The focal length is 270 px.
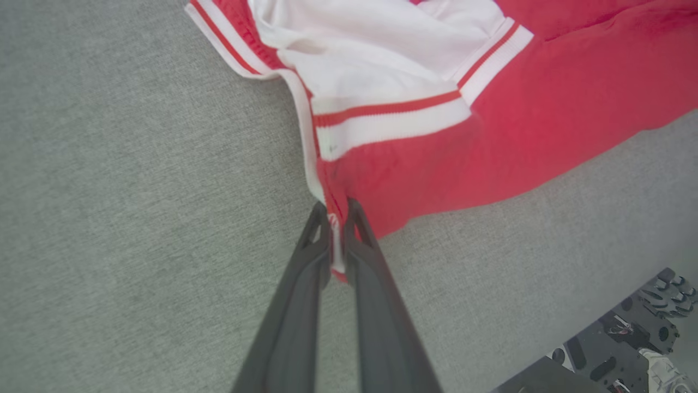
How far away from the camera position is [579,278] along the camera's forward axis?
18.7 centimetres

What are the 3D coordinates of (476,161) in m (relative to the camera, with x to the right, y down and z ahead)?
(0.076, -0.015, 0.156)

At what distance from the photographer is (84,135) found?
134 mm

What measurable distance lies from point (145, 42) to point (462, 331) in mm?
256

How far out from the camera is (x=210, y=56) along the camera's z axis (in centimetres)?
14.5

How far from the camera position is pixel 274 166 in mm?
147

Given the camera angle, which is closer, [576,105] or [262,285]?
[262,285]

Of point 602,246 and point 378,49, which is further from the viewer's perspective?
point 602,246

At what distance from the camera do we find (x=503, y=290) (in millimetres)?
175

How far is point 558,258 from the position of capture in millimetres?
184

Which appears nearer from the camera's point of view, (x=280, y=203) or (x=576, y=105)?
(x=280, y=203)

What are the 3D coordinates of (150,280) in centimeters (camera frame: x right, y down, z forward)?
(-10.2, 4.8, 13.5)

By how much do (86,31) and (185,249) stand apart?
0.436ft

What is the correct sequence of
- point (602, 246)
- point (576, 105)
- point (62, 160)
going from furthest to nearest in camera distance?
1. point (602, 246)
2. point (576, 105)
3. point (62, 160)

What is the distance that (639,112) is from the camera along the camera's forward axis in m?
0.174

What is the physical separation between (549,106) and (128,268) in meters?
0.259

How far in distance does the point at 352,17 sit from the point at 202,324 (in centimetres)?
18.0

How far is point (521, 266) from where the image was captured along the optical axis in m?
0.177

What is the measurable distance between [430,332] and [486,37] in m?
0.182

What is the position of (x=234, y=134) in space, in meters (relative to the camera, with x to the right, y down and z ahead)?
(-0.061, -0.029, 0.144)

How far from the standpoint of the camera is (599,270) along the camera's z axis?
0.190 metres

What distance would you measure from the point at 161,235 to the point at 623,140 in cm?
29.8

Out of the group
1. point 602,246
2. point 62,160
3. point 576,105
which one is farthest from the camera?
point 602,246
